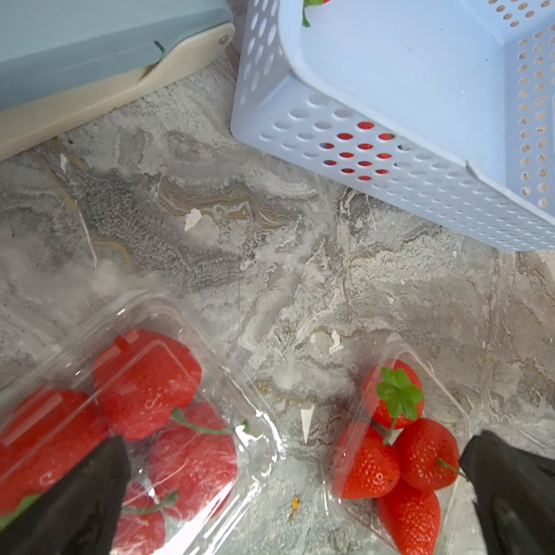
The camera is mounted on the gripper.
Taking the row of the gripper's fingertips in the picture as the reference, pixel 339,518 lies below it.
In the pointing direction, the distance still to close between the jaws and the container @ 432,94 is 11 inches.
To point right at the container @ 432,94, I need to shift 5 inches right and 2 inches up.
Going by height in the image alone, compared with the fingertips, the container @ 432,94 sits higher.
